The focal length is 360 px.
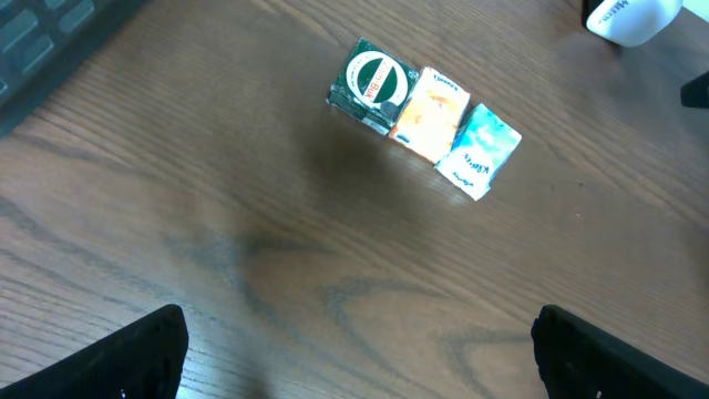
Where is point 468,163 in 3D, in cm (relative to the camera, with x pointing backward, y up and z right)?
(-31.5, 3.2, 9.7)

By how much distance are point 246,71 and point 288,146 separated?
7.4 cm

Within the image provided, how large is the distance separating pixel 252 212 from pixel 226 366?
0.11m

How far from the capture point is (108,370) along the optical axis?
70mm

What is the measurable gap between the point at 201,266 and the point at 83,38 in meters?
0.18

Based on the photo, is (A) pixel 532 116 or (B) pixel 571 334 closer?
(B) pixel 571 334

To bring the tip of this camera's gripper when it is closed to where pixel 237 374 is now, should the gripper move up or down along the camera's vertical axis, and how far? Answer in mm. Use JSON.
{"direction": "down", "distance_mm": 86}

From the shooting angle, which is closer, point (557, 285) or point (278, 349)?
point (278, 349)

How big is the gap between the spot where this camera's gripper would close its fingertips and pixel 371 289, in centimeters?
19.8

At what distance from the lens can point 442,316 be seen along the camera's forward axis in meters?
0.30

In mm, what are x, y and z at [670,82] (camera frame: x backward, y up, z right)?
(-477, 158, 421)

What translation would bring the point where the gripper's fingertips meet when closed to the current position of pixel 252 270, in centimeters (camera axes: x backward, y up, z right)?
(-17.1, -1.8, -7.7)

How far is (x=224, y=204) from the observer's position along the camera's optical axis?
271 mm

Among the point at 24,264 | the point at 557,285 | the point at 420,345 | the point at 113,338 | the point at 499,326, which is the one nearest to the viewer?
the point at 113,338

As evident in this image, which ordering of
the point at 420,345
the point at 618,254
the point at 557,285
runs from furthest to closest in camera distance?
the point at 618,254, the point at 557,285, the point at 420,345

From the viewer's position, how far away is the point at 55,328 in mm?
223

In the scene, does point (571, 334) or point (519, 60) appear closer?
point (571, 334)

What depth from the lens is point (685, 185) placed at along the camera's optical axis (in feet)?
1.43

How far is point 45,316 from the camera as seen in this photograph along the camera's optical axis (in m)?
0.22

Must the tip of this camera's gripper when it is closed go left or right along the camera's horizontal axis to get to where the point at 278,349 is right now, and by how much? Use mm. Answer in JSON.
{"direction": "left", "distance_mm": 55}

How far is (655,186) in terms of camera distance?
419 millimetres

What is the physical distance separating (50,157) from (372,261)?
243 millimetres

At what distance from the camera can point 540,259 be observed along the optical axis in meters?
0.34

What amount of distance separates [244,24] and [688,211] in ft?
1.75

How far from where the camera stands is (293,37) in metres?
0.32

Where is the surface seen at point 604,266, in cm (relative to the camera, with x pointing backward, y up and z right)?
(-36.7, -6.8, 25.5)

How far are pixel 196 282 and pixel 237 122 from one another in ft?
0.42
